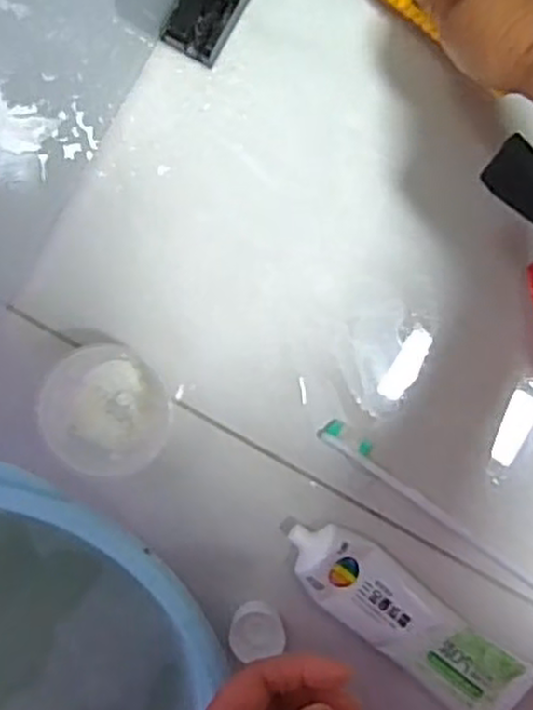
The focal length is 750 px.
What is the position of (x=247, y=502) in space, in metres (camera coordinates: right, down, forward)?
(-0.012, 0.095, 0.487)

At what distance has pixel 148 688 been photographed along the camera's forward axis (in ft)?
1.48

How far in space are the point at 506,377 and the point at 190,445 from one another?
211mm

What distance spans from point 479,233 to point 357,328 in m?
0.10

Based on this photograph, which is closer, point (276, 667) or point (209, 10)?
point (276, 667)

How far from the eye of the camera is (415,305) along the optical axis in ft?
1.61

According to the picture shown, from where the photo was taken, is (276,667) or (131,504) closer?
(276,667)

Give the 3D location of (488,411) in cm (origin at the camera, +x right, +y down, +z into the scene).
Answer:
(14.6, 3.6, 49.4)

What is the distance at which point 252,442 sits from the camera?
481 mm

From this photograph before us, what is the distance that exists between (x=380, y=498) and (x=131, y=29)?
1.107 ft

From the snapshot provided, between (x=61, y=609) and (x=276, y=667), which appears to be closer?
(x=276, y=667)

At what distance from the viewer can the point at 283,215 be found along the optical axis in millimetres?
478

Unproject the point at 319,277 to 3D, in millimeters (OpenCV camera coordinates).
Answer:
(34, -51, 484)

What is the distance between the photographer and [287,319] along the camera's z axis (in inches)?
19.06

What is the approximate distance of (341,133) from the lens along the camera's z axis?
474mm

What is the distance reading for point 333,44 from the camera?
0.47 m

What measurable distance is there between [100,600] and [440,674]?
0.21m

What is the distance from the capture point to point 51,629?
45.5cm

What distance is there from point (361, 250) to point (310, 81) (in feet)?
0.37

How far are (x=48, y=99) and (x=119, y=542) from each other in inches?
11.05

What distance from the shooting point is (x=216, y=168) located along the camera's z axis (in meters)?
0.47
